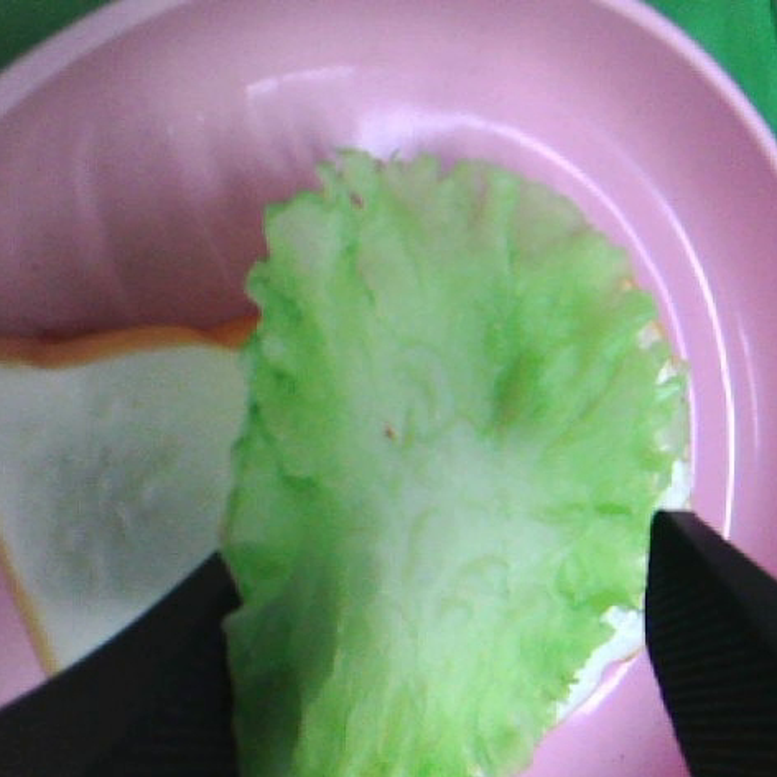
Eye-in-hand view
To grasp the plate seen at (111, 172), the jaws have to slide left.
The end effector reaches the lettuce with its fingertips after moving 0 cm to the left, 1 cm up and 2 cm forward.
The plate lies ahead of the gripper tips, along the gripper axis, by 2 cm.
